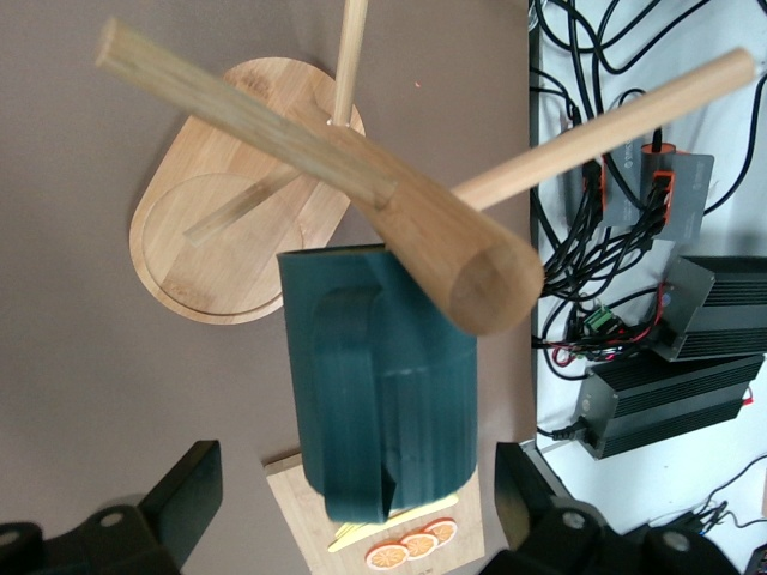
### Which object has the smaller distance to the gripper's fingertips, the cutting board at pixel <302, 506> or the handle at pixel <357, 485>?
The handle.

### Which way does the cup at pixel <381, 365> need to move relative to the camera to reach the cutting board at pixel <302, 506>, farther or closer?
Farther.

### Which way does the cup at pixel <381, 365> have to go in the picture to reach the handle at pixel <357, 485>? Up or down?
Down.

